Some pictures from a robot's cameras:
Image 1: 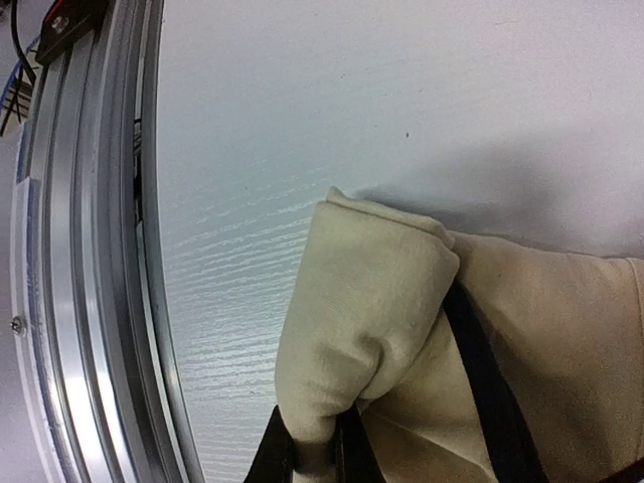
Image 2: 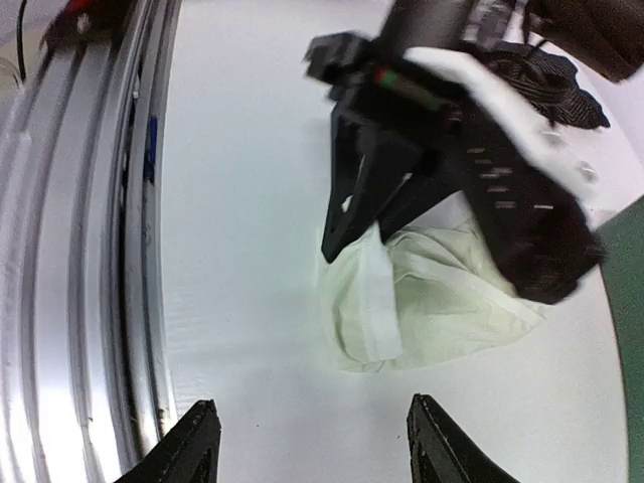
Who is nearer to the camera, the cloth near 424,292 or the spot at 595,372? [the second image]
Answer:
The cloth near 424,292.
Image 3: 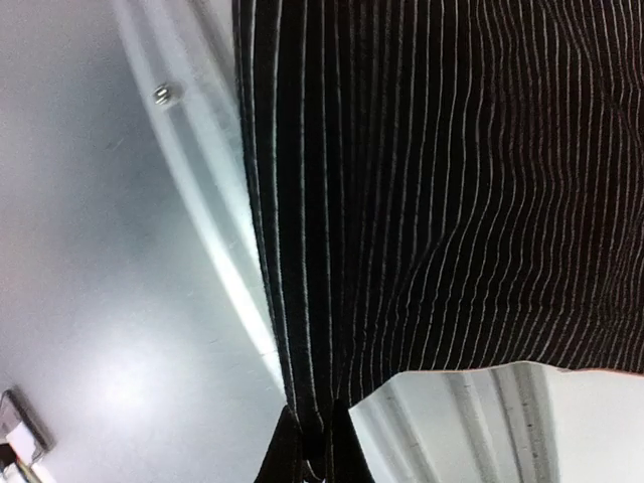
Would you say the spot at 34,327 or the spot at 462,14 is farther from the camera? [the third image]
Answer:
The spot at 34,327.
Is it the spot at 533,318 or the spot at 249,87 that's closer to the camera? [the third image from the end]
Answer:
The spot at 533,318.
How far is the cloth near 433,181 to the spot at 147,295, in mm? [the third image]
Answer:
Around 143 millimeters.
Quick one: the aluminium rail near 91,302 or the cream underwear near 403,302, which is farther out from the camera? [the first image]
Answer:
The aluminium rail.
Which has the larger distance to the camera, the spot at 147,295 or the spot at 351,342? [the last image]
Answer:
The spot at 147,295.
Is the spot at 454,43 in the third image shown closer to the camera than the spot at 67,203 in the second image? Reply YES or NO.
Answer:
YES.
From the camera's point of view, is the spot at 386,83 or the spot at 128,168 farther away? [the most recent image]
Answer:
The spot at 128,168.
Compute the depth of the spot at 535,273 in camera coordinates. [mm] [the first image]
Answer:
Around 82 millimeters.
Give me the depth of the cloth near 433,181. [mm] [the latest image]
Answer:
Around 115 millimeters.
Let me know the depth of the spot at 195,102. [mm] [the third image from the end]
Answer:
Around 140 millimeters.
